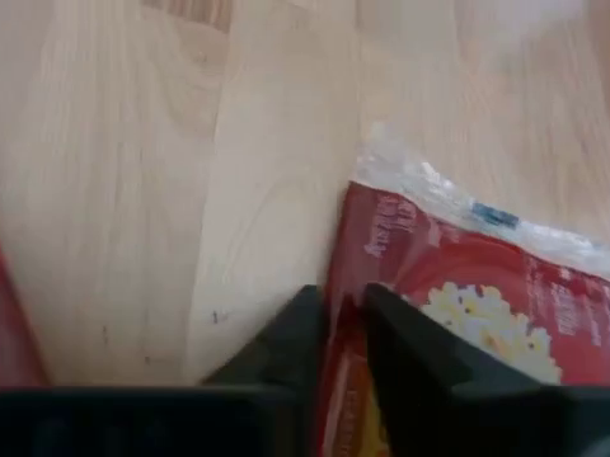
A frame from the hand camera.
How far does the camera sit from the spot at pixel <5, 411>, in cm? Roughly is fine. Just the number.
3
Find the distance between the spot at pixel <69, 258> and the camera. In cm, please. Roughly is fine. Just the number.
8
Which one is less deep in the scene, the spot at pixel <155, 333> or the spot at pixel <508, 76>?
spot at pixel <155, 333>
